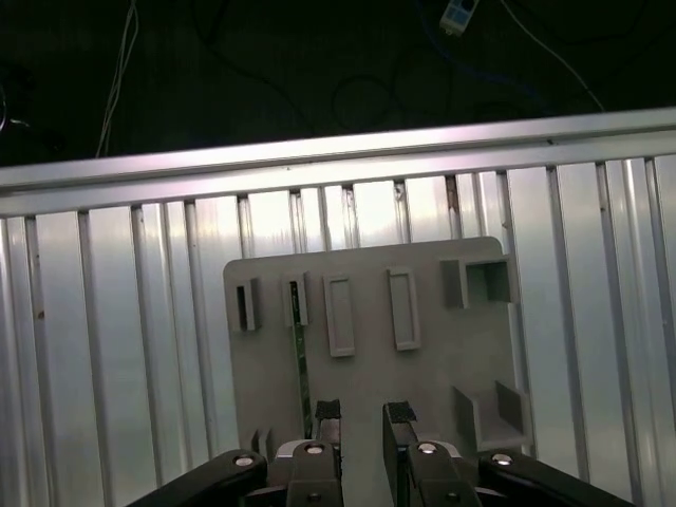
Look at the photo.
Let me know the depth of the point at [380, 76]. Round it. Answer: 1.15 meters
how far away is the point at [651, 419] from the point at [203, 273]
Round it. Answer: 0.36 meters
I'm wondering how far the point at [550, 89] is from the point at [287, 100]. Round it. Answer: 0.74 meters
Work out how far the point at [287, 100] is from the camera's viewpoint. Round it. Answer: 1.14 meters
i need the depth for the point at [203, 273]
Round it. Answer: 0.31 meters
Is it the case that the point at [651, 419] is closer to the camera than the point at [240, 135]? Reply YES or NO. Answer: YES
What's the distance to the point at [161, 93] from the camera position? Round it. Answer: 1.14 meters
At what distance from the camera does the point at [550, 89] appear? Round it. Answer: 1.17 meters
